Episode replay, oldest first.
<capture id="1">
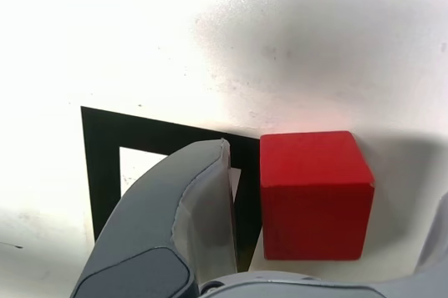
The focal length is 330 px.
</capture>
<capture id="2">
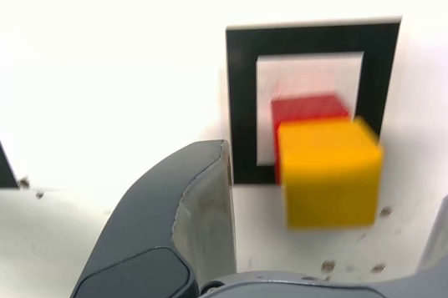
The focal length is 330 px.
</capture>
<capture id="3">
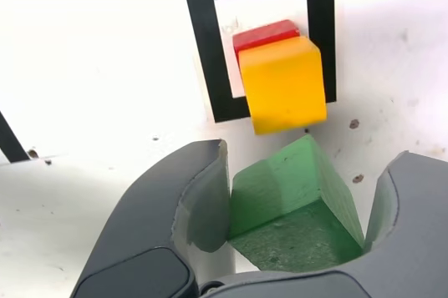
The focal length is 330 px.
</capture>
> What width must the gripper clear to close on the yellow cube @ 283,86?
0.039 m
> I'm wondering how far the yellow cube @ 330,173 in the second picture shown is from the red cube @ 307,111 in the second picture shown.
They're about 0.055 m apart.
